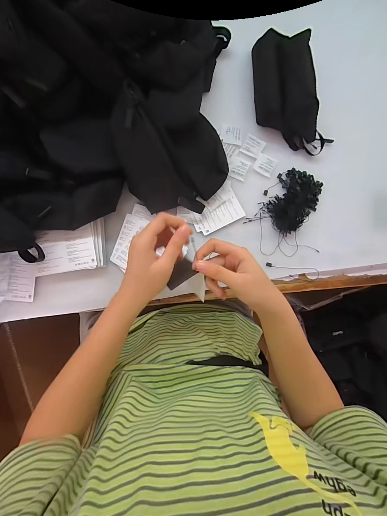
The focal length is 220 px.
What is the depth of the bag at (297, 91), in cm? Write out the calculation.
Edge pixels: (271, 28), (296, 151)
Actual span ≈ 23.1 cm
Apparent span = √((296 − 271)² + (151 − 28)²) = 126 px
Depth = focal length × actual span / apparent span = 220 × 23.1 / 126 = 40.3 cm
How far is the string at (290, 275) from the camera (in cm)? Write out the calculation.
Edge pixels: (266, 267), (319, 273)
Actual span ≈ 10.3 cm
Apparent span = √((319 − 266)² + (273 − 267)²) = 53 px
Depth = focal length × actual span / apparent span = 220 × 10.3 / 53 = 42.8 cm
